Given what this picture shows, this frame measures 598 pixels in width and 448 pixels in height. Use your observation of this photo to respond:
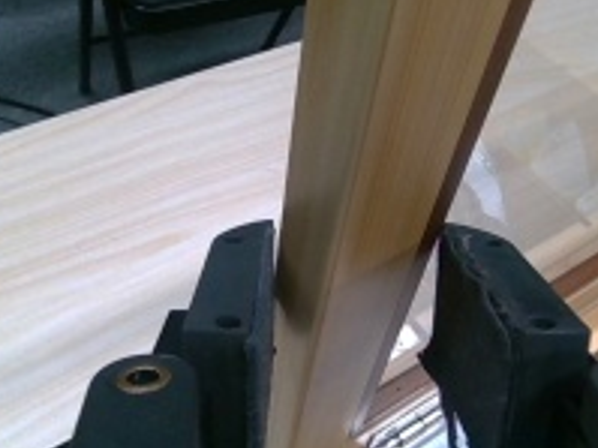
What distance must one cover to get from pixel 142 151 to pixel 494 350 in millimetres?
302

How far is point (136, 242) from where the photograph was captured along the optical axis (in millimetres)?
312

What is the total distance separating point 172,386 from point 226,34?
1559 mm

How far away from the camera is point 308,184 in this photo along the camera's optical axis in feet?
0.29

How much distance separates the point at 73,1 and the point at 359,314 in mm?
1694

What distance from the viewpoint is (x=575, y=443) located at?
0.242 feet

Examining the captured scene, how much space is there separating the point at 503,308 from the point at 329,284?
0.03 metres

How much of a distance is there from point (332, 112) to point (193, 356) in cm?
3.3

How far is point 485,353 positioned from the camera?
3.20 inches

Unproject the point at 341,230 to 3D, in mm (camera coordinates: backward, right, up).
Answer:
(-87, 6, -1)

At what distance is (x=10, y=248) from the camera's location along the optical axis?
304 millimetres

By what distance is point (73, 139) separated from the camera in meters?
0.36

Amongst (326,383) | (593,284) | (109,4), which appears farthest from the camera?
(109,4)

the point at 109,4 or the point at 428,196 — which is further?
the point at 109,4

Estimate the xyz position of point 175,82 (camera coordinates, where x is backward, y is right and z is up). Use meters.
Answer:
(-0.400, -0.075, 0.086)

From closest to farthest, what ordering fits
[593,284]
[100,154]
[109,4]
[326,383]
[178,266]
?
[326,383] < [593,284] < [178,266] < [100,154] < [109,4]

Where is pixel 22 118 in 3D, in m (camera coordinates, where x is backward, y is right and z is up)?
(-1.308, -0.551, 0.209)

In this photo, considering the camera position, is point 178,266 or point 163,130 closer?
point 178,266

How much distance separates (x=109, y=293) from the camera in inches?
11.44

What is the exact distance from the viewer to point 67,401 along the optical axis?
254 mm

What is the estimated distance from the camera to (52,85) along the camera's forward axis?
138.2 centimetres

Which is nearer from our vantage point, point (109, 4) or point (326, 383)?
point (326, 383)

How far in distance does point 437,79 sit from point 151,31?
0.92m
